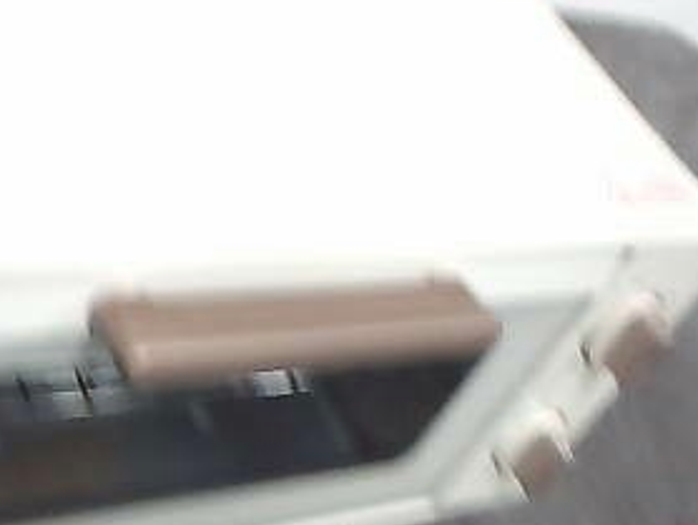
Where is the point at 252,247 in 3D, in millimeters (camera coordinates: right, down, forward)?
(-28, -4, 328)

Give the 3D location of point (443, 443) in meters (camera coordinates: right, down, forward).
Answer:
(0.041, 0.078, 0.492)

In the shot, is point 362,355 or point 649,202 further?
point 649,202

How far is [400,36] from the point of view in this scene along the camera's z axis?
46.1cm

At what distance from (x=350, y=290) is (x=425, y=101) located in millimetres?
107

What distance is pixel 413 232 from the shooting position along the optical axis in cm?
36.9

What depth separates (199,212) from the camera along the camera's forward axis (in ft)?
1.078

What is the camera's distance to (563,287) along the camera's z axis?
0.425 m

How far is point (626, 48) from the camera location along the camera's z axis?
3.640ft

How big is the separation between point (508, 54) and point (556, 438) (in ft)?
0.548

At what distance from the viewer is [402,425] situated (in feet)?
1.529

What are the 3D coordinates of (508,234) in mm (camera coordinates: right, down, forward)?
(54, -9, 392)

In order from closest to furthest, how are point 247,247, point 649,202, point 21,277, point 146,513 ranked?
1. point 21,277
2. point 247,247
3. point 146,513
4. point 649,202

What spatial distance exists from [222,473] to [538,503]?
241mm

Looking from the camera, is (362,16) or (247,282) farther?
(362,16)

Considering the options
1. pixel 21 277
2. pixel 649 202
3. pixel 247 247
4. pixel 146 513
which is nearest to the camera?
pixel 21 277

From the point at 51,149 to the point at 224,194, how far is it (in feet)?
0.170

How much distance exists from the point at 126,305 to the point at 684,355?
54.7 centimetres

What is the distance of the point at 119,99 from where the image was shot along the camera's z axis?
0.352 metres

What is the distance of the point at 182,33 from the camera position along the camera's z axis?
394 mm

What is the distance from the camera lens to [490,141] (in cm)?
43.1

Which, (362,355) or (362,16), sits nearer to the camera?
(362,355)

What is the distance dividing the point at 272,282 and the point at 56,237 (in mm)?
69
